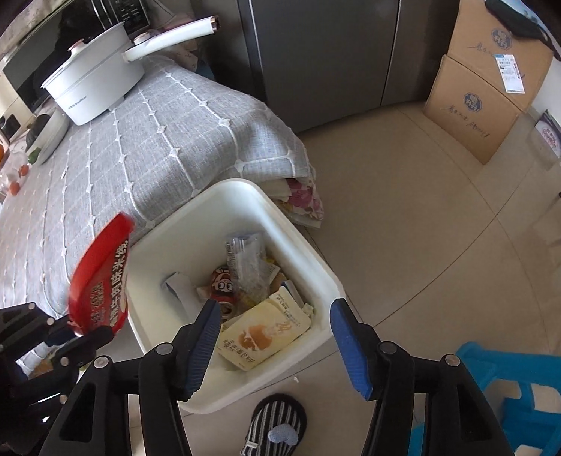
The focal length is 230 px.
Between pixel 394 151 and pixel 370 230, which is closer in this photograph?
pixel 370 230

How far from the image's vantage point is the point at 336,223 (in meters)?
0.534

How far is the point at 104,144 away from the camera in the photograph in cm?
29.7

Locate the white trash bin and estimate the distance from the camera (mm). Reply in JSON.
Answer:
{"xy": [298, 251], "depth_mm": 252}

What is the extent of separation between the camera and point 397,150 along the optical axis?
24.65 inches

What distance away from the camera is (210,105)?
0.922ft

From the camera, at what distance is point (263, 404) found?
363 millimetres

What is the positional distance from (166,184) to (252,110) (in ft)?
0.455

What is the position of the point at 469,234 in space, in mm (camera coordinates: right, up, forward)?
(536, -7, 494)

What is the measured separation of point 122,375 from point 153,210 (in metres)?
0.219

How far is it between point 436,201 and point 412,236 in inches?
6.06

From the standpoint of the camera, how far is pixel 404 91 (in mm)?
646

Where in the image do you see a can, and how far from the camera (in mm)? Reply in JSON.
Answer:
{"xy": [223, 285], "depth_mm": 382}

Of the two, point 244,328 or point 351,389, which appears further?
point 351,389

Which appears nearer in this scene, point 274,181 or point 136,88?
point 274,181

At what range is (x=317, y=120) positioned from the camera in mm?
600

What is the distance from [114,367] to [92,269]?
0.078m

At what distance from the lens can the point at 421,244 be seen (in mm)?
496

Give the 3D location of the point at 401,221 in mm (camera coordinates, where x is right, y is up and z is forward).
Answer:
(305, 20, 525)
